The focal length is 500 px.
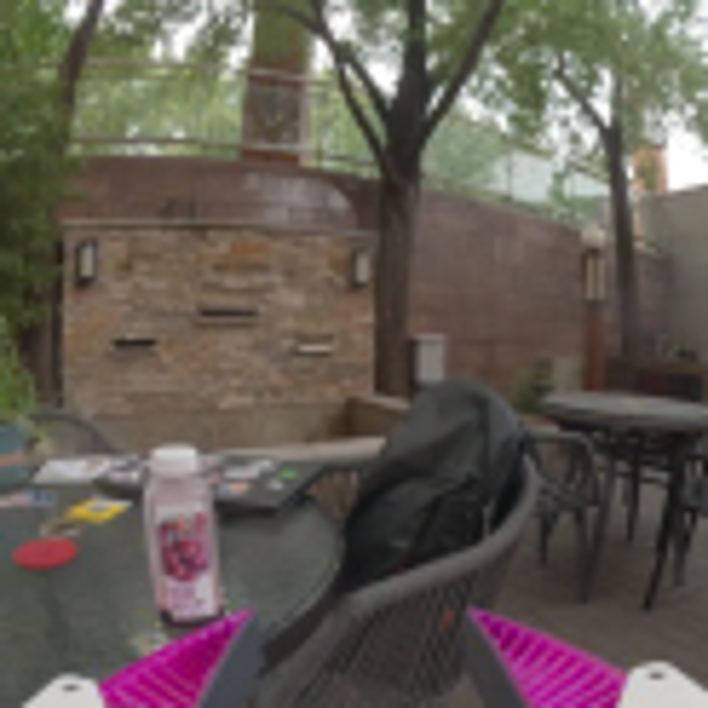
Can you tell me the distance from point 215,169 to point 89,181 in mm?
989

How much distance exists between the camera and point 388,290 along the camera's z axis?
4.144 metres

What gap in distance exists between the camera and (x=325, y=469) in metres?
0.826

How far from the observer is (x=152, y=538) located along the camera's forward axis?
0.373 meters

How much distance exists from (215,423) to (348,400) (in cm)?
108.6

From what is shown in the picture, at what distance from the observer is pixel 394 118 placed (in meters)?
3.923

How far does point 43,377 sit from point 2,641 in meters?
3.338

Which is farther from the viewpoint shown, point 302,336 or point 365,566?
point 302,336

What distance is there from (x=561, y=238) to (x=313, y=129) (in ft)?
9.579

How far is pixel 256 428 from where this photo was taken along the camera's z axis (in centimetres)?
374.9

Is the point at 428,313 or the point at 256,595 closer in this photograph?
the point at 256,595

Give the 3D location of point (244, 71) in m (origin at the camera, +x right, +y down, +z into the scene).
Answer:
(-0.925, -2.411, 3.689)

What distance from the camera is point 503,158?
470.0cm

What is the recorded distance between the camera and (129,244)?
330.4cm

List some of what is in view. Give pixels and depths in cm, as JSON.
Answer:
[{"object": "table", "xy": [14, 601], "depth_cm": 37.1}]

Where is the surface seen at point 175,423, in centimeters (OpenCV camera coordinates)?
(-130.6, 47.6, 349.0)

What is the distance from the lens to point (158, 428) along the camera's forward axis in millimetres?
3433

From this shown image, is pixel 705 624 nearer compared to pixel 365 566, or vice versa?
pixel 365 566
